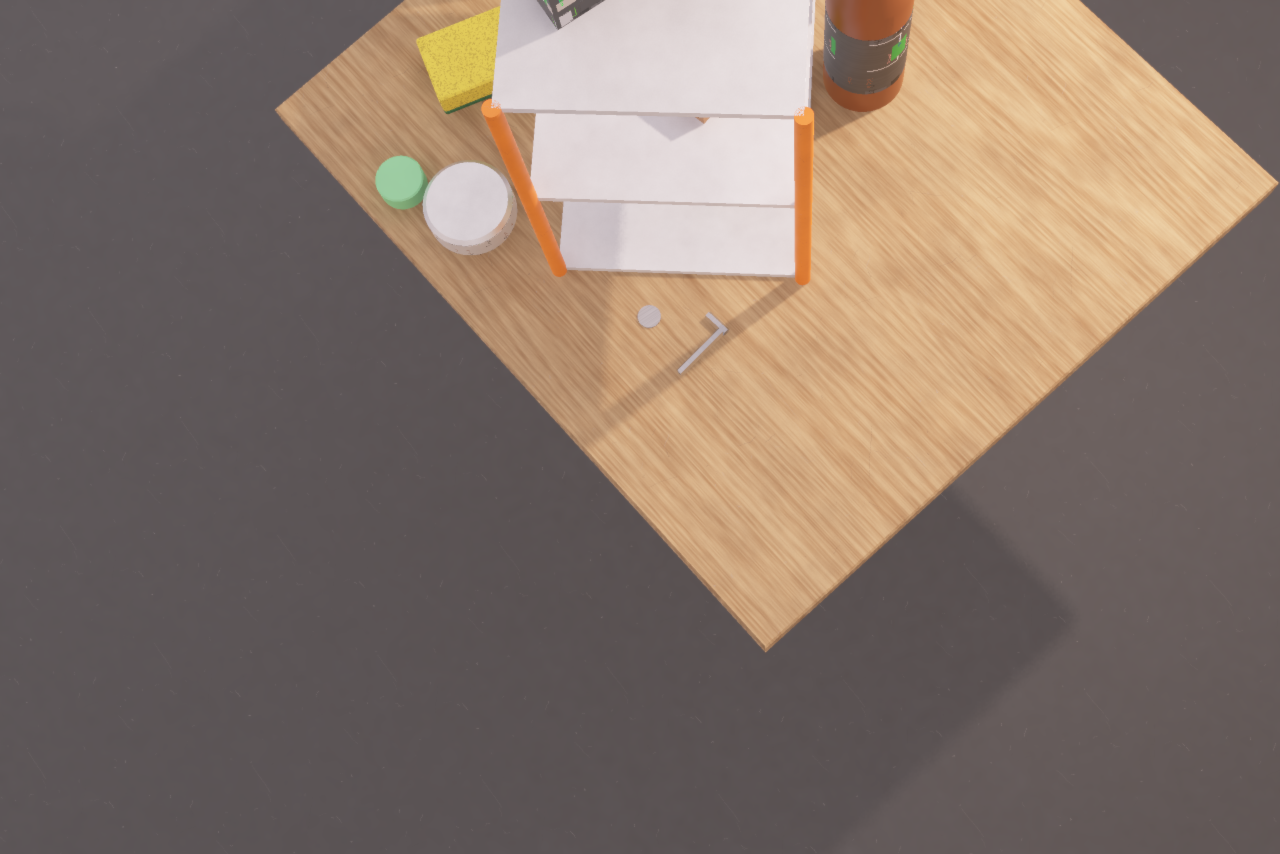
(1) What depth does the camera see the point at (x=734, y=261) at?
Solution: About 5.2 feet.
(2) what depth is the point at (x=557, y=55) at
Solution: About 4.1 feet.
(3) What is the Euclidean distance between the hex key at pixel (x=706, y=343) and the coin at pixel (x=649, y=316)?
Solution: About 0.2 feet.
(4) Find the distance between the can at pixel (x=470, y=207) and the camera.
Solution: About 5.2 feet.
(5) In three-dimensional space, how far apart are the cylinder at pixel (x=401, y=182) and the point at (x=105, y=831)?
Solution: About 3.6 feet.
(6) how far is the point at (x=846, y=85) from the point at (x=828, y=390) in real life
Solution: About 0.9 feet.
